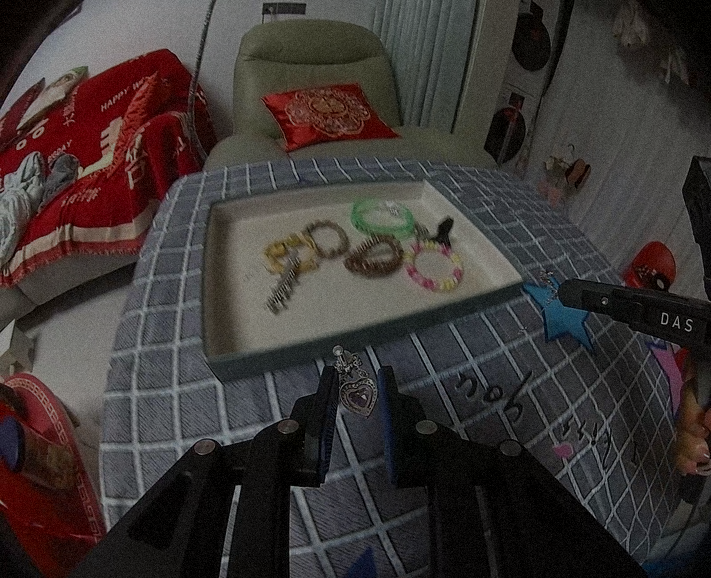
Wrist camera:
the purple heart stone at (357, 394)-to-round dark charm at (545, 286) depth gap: 162mm
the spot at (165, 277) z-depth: 231mm
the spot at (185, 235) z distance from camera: 274mm
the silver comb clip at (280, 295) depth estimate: 223mm
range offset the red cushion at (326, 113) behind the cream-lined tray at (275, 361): 603mm
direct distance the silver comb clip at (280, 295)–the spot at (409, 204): 233mm
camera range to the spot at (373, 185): 334mm
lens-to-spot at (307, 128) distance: 755mm
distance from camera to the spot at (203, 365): 183mm
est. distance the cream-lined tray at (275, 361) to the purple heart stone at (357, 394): 75mm
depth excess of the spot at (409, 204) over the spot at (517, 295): 92mm
